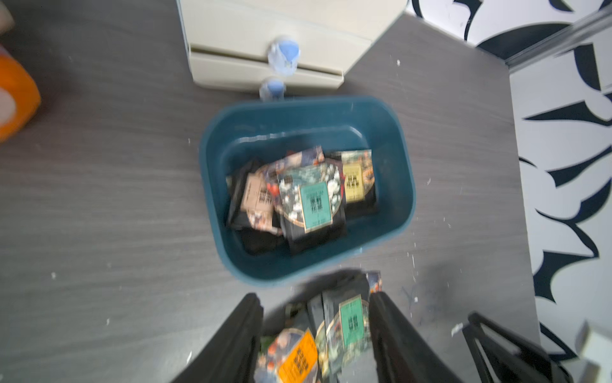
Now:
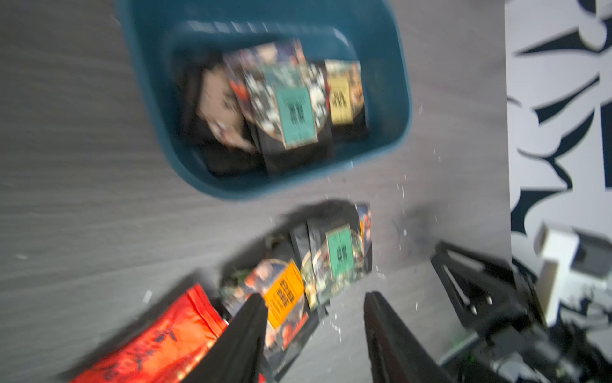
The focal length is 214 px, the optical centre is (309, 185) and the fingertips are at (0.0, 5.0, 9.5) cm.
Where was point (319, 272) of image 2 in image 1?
[331, 342]
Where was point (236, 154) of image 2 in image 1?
[267, 236]
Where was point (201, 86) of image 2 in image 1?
[245, 185]
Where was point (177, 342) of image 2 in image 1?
out of view
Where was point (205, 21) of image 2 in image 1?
[251, 136]
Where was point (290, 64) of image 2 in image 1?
[313, 166]
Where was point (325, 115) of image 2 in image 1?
[339, 200]
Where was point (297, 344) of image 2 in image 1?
out of view
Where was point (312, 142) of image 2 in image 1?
[327, 225]
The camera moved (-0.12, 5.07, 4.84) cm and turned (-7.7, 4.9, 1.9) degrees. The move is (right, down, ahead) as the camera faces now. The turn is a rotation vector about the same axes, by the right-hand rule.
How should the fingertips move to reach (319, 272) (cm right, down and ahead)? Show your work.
Match in image 1: (331, 342)
Lens distortion: small, but non-square pixels can throw off triangulation
Depth by eye ≈ 22.2 cm
Right of the camera ≈ 1.0 cm
Down from the camera ≈ 8.5 cm
Offset = (right, down, depth) - fingertips = (1.0, 8.5, 22.2) - (0.0, 5.0, 9.5) = (1.0, 3.5, 12.7) cm
Would closing now pinch that exact spot? no
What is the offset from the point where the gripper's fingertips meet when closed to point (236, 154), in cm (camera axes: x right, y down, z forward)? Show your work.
Match in image 1: (267, 236)
Lens distortion: small, but non-square pixels can throw off triangulation
Depth by eye ≈ 20.4 cm
Right of the camera ≈ -7.0 cm
Down from the camera ≈ -2.8 cm
Offset = (right, down, depth) - fingertips = (-7.0, -2.8, 20.4) - (0.0, 5.0, 9.5) = (-7.0, -7.8, 10.9) cm
Would closing now pinch that exact spot? no
